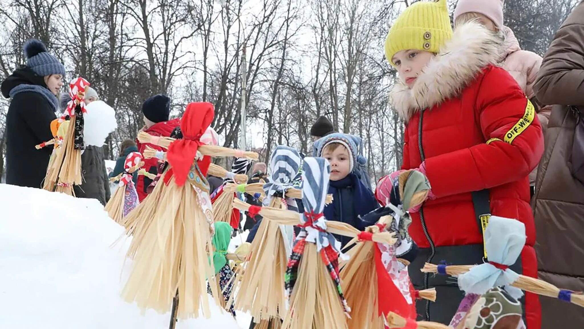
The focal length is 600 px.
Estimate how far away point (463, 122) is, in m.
1.611
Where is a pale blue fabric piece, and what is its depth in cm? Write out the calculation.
Pixel: (500, 253)
Edges: (480, 294), (514, 219)
Size in the image = sqrt((514 - 480)^2 + (294 - 219)^2) = 82 px
Real size: about 15.2 cm
Distance = focal length * real size / size in the image = 600 * 15.2 / 82 = 111.2 cm
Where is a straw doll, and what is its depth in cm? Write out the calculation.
Pixel: (180, 225)
Edges: (166, 311), (197, 104)
Size in the image = sqrt((197 - 166)^2 + (311 - 104)^2) = 209 px
Real size: about 51.0 cm
Distance = focal length * real size / size in the image = 600 * 51.0 / 209 = 146.4 cm
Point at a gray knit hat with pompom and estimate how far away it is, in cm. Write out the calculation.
Pixel: (41, 59)
Edges: (24, 43), (64, 76)
Size in the image = sqrt((64 - 24)^2 + (76 - 43)^2) = 52 px
Real size: about 27.3 cm
Distance = focal length * real size / size in the image = 600 * 27.3 / 52 = 315.0 cm
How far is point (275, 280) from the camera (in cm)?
134.3
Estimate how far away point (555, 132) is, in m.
1.853
